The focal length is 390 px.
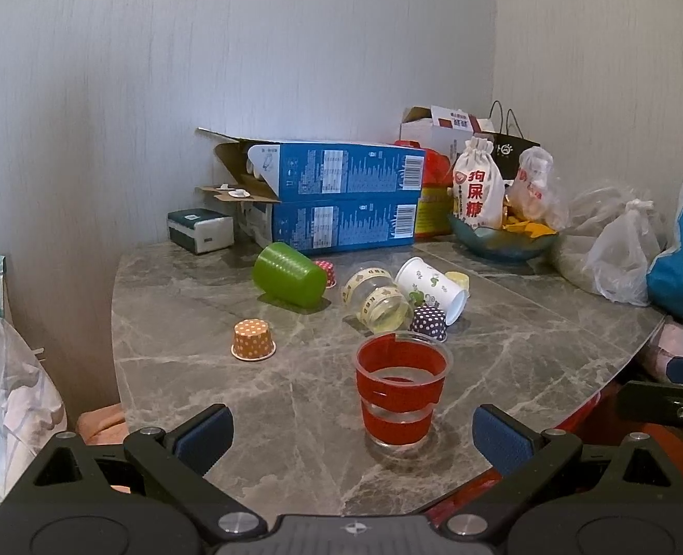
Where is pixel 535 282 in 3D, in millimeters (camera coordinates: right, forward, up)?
(346, 633, -3)

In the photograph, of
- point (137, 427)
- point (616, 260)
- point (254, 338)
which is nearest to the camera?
point (137, 427)

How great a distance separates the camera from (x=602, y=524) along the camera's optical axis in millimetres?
45

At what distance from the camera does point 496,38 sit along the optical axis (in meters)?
1.05

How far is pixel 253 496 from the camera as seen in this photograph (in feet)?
0.75

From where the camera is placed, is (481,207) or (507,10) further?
(507,10)

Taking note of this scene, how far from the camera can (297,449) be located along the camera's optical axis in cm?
27.3

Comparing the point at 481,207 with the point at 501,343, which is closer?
the point at 501,343

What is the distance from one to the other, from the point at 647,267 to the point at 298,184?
0.65m

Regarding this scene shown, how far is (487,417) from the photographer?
0.12 metres

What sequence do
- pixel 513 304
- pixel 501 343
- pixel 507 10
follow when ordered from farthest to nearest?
pixel 507 10 → pixel 513 304 → pixel 501 343

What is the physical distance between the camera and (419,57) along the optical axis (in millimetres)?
947

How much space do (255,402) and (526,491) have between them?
290 mm

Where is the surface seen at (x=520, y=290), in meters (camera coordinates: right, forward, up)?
(0.298, 0.596, -0.017)

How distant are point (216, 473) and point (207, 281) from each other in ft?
1.22

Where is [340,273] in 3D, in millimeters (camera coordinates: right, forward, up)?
(-1, 622, 6)

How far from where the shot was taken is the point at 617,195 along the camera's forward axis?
676 millimetres

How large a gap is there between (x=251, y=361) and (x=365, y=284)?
0.15m

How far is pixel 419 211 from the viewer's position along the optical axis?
0.81m

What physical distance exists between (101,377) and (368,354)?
2.603 ft

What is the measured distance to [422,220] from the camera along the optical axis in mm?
820

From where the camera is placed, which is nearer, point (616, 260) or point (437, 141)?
point (616, 260)

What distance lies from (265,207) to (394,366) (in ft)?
1.43
